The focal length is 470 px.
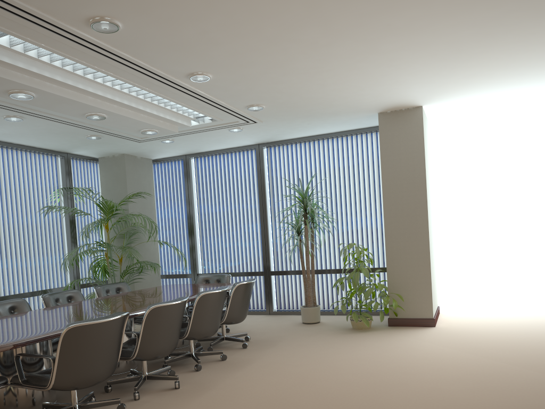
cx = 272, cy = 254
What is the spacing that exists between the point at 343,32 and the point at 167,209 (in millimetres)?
6090

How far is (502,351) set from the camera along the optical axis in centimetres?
507

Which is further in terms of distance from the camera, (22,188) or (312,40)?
(22,188)

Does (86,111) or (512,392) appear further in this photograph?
(86,111)

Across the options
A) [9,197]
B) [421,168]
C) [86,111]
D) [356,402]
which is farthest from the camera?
[9,197]

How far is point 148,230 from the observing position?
8.28 metres

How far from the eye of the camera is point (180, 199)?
360 inches

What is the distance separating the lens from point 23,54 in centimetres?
392

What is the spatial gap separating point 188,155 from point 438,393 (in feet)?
21.4

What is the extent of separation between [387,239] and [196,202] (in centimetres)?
395

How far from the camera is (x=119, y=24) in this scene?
3468 mm

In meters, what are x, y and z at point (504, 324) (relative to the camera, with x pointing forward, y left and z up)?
(6.38, -3.15, -0.95)

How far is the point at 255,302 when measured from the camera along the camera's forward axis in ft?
28.2

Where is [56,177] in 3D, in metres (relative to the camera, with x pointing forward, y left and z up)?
(7.96, 3.67, 1.31)

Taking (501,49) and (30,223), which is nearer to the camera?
(501,49)

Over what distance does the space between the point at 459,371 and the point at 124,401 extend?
10.3ft

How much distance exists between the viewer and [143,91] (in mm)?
5178

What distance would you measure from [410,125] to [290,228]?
2.32 meters

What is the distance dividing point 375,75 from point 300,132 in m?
2.67

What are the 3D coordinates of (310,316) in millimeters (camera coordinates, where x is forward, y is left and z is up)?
(7270, -581, -954)

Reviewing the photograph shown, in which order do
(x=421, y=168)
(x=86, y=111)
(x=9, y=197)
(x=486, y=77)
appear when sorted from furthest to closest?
(x=9, y=197) > (x=421, y=168) > (x=486, y=77) > (x=86, y=111)

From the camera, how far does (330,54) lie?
4353mm

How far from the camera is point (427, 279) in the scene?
652 centimetres
